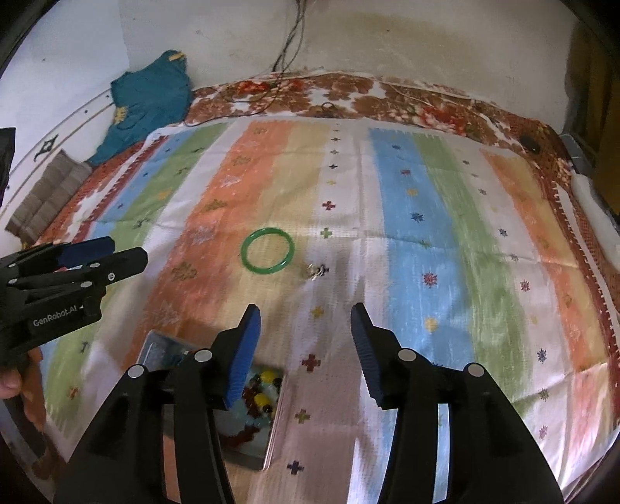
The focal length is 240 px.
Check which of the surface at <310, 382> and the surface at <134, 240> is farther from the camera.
surface at <134, 240>
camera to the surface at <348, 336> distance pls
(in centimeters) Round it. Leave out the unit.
24
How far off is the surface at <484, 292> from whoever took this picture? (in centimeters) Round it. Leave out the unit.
26
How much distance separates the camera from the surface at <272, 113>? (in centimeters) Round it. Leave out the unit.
62
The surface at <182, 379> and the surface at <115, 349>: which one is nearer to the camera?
surface at <182, 379>
